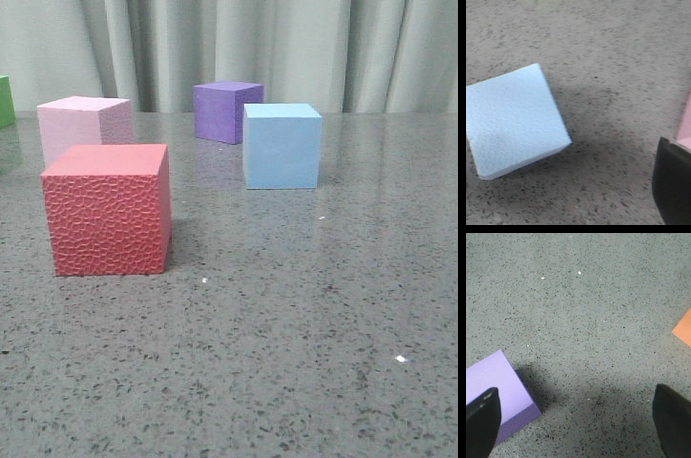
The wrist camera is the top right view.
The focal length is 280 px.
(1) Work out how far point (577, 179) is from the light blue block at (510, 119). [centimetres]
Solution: Approximately 8.8 centimetres.
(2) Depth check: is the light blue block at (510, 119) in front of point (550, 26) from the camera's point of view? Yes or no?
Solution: yes
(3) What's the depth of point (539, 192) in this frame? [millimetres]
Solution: About 228 millimetres.
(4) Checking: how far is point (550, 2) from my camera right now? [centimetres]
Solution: Maybe 27.6 centimetres.
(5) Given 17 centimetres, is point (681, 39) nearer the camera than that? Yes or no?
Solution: no
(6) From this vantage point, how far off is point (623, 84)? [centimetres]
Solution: Roughly 26.8 centimetres from the viewpoint.
